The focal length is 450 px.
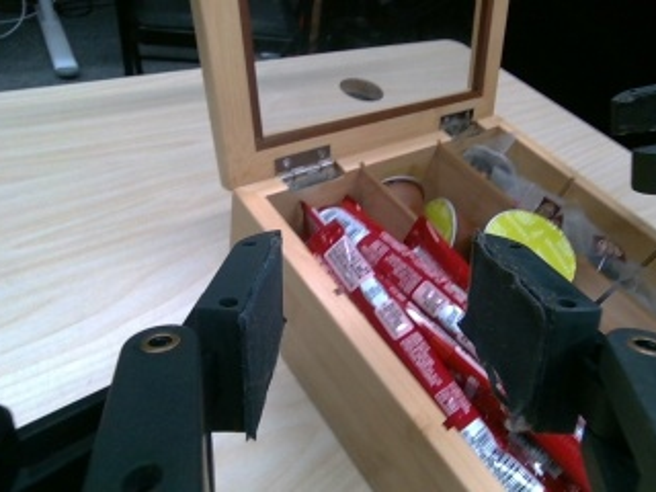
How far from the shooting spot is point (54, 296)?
0.253m

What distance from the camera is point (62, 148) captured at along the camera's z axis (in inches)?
13.25

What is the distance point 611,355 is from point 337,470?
7.17 inches

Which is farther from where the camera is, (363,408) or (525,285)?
(363,408)

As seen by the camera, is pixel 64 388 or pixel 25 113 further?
pixel 25 113

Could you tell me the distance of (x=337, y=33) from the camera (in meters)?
0.254

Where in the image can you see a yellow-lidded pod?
(529,240)

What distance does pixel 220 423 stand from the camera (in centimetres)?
7.9

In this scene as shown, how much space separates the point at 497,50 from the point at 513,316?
297mm

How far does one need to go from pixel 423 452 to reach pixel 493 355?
91 mm

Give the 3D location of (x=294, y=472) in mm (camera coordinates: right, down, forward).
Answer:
(-16, 109, 213)

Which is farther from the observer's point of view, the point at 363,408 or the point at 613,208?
the point at 613,208

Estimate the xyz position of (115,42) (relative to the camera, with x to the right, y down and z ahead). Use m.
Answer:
(-0.807, -0.777, 1.706)

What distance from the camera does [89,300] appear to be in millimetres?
255

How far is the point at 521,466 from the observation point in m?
0.166

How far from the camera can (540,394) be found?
0.246 feet

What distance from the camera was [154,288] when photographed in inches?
10.57

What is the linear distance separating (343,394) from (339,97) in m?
0.165
